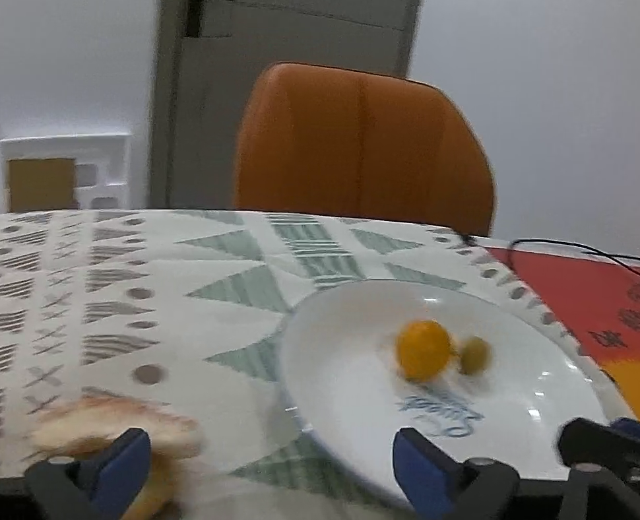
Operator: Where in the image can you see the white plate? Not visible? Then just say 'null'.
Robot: [345, 354]
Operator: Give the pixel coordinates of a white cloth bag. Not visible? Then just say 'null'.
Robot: null
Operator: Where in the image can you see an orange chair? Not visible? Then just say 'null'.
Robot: [361, 150]
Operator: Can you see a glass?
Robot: no
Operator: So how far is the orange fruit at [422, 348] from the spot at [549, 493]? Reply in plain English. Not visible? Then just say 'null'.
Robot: Straight-line distance, the orange fruit at [422, 348] to the spot at [549, 493]: 0.216 metres.
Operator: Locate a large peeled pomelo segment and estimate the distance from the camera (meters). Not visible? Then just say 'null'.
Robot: null
